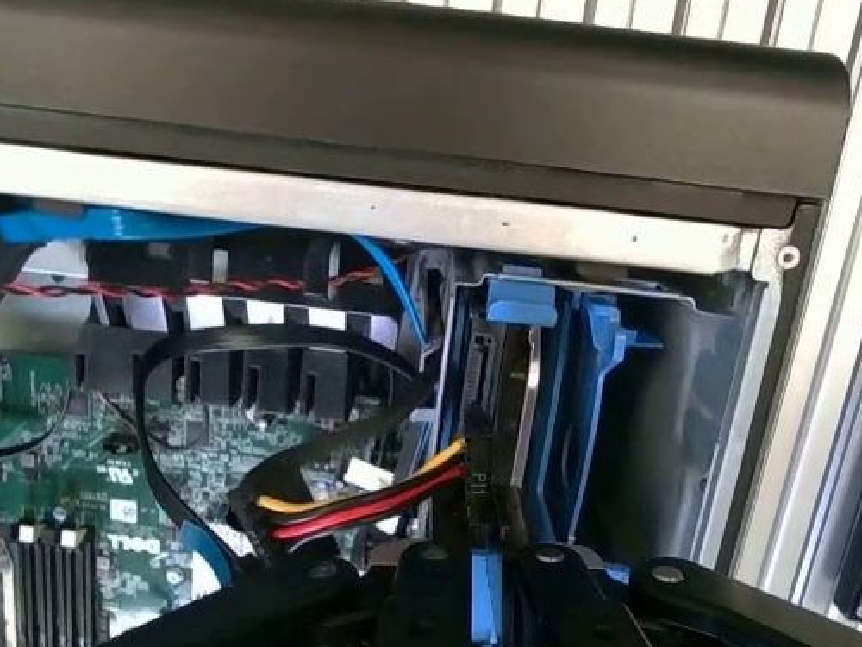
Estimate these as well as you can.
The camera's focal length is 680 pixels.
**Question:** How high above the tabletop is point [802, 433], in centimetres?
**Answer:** It's 0.0 cm up.

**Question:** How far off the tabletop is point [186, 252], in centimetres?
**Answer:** It's 10.8 cm up.

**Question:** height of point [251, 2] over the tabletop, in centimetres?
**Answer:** It's 16.9 cm up.

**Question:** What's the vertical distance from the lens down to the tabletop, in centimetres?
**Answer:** The camera is at 32.0 cm.

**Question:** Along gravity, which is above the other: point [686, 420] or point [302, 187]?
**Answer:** Point [302, 187] is higher.

